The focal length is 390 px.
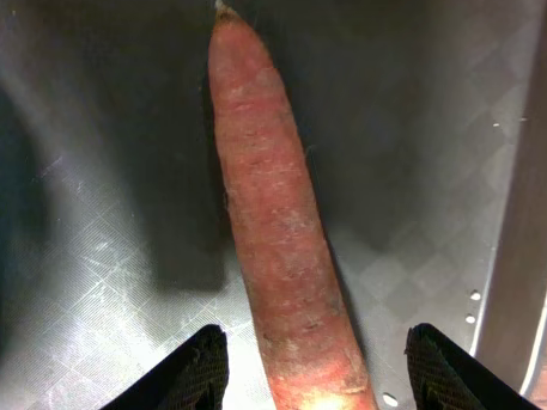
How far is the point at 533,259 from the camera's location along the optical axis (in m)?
0.112

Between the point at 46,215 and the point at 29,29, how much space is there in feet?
0.143

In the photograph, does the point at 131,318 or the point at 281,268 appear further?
the point at 131,318

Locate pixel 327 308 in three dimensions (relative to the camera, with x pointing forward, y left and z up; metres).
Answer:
(0.092, -0.013, -0.025)

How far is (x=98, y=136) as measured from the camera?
0.100 m

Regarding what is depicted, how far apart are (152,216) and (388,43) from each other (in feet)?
0.256

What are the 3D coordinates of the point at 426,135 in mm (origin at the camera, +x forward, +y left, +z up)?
(108, -44, 20)

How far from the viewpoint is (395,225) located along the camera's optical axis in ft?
0.374

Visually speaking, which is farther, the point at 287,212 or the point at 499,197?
the point at 499,197

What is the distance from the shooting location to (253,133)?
0.085 metres

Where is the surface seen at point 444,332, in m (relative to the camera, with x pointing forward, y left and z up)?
(0.125, -0.058, -0.043)

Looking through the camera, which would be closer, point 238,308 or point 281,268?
point 281,268

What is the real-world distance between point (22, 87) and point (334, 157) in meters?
0.077

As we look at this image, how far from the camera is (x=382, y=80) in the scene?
4.08 inches

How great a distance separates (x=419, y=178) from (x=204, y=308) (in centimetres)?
7.3

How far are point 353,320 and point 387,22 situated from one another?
0.287ft

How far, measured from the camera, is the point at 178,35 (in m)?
0.096

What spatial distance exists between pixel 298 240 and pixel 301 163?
0.71 inches

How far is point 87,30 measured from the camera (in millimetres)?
94

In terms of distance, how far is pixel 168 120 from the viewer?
101 mm

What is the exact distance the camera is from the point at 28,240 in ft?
0.342
